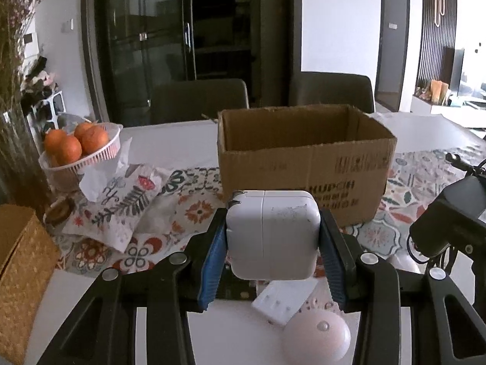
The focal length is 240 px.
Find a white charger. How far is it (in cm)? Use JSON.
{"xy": [272, 228], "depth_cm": 10.0}
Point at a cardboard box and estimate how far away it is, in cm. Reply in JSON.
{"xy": [332, 152], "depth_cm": 26.8}
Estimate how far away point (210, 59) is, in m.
1.624
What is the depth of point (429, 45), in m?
2.237
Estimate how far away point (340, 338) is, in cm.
17.7
